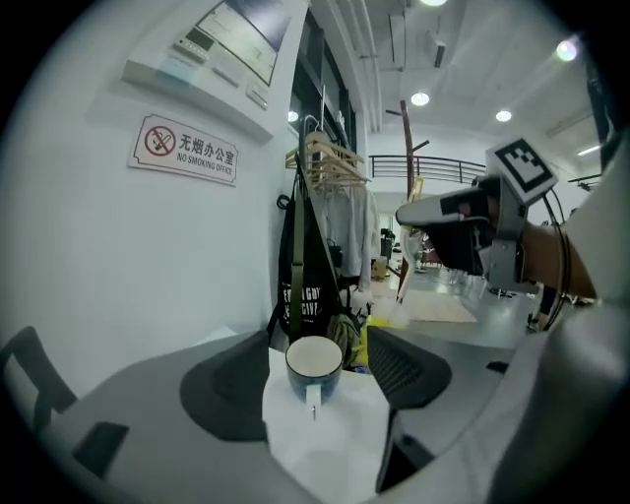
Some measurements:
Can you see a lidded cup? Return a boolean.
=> False
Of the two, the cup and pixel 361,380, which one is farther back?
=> Pixel 361,380
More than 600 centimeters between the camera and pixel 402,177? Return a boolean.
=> False
